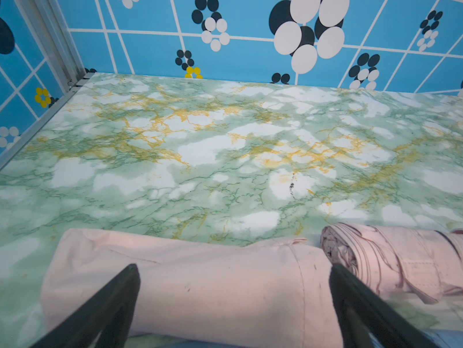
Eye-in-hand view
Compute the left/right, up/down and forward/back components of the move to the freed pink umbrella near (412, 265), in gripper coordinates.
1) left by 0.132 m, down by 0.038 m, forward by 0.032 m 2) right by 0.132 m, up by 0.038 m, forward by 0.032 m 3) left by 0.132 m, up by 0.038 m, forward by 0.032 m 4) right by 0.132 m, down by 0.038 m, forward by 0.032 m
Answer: 4
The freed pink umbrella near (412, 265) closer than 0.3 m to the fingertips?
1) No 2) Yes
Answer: 2
